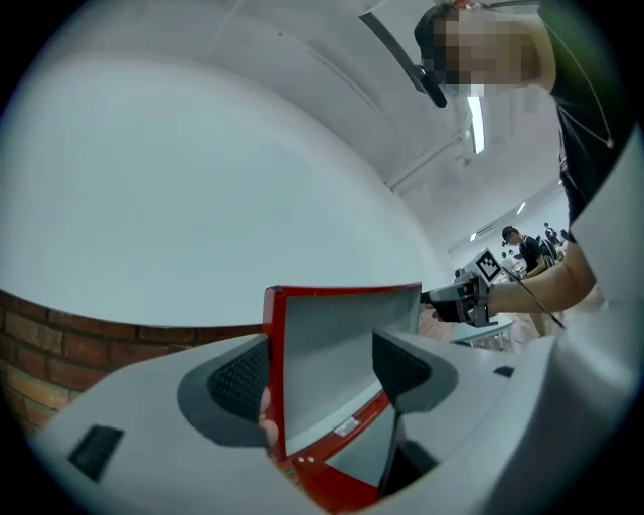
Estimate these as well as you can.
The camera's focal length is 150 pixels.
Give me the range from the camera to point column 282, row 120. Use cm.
Approximately 66.3 centimetres.
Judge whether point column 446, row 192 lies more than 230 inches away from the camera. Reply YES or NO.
NO
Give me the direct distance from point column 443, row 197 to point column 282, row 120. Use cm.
Looks like 367.0 centimetres.
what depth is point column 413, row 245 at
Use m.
I'd say 1.233 metres.
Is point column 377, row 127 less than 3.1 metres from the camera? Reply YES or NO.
YES
